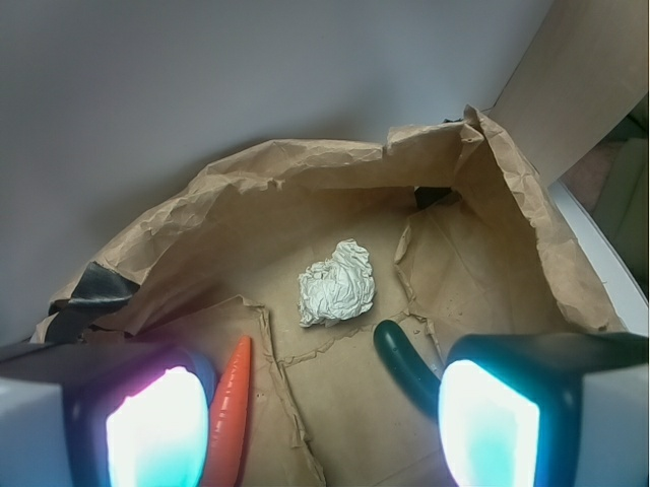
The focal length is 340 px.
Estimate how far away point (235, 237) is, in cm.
22.8
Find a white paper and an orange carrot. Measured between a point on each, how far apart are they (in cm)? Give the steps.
White paper: pixel (337, 283), depth: about 20.2 cm
Orange carrot: pixel (230, 416), depth: about 19.9 cm
Gap in the image plane: about 10.3 cm
Depth gap = 20.2 - 19.9 = 0.3 cm
Straight-line distance = sqrt(gap in the image plane^2 + depth gap^2) = sqrt(10.3^2 + 0.3^2) = 10.3 cm
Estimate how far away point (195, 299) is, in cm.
23.7
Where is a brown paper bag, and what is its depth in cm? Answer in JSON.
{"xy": [486, 264], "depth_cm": 23.4}
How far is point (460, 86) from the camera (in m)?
0.220
